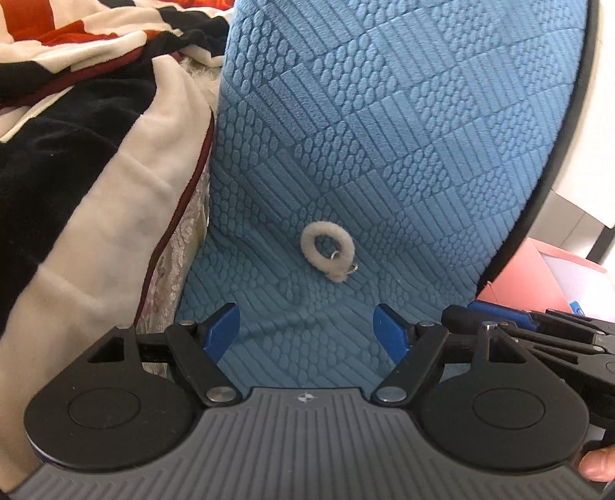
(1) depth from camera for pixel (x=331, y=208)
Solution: 11.9 in from the camera.
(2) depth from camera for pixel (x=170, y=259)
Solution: 8.3 in from the camera.
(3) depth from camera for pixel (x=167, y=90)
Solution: 7.7 in from the camera.
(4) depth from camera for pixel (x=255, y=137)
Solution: 9.6 in from the camera.
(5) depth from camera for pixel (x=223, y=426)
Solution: 1.9 in from the camera.
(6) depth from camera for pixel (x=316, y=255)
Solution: 12.5 in from the camera.
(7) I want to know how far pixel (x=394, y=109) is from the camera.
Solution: Roughly 9.1 in.
